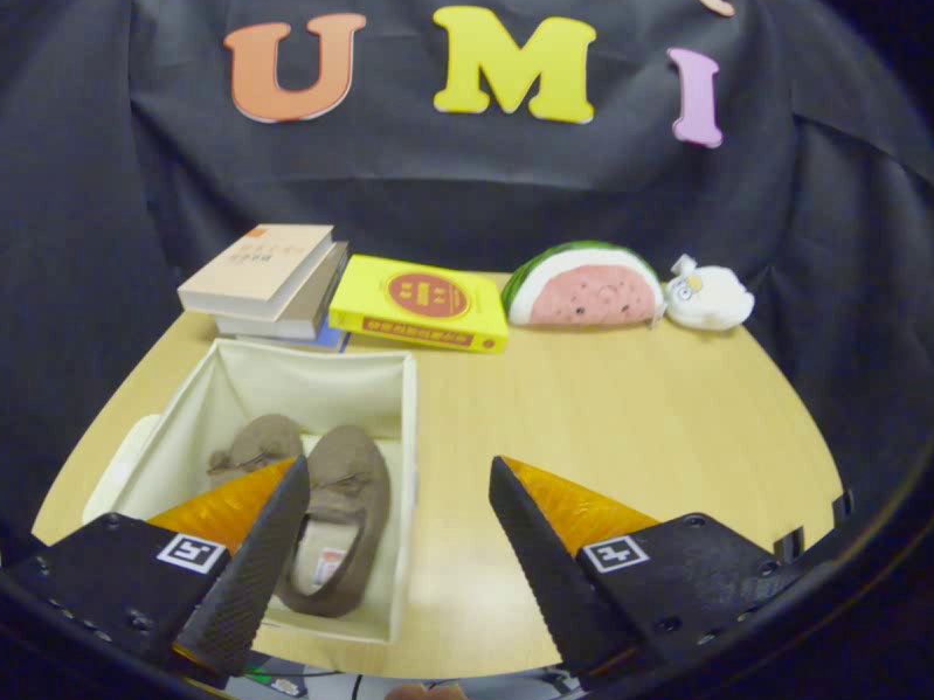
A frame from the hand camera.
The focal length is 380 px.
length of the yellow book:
26 centimetres
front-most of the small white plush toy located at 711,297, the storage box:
The storage box
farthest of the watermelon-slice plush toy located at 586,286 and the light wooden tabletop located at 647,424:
The watermelon-slice plush toy
